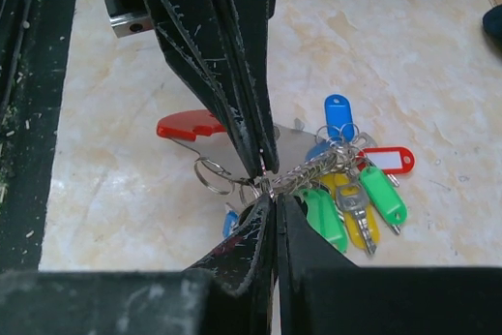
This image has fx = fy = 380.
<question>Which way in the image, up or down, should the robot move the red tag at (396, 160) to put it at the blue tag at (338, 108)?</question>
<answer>up</answer>
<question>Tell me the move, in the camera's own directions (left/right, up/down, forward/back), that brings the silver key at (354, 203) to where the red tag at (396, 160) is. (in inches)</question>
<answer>1.5 right, then 1.2 up, then 1.2 forward</answer>
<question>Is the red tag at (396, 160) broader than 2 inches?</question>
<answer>no</answer>
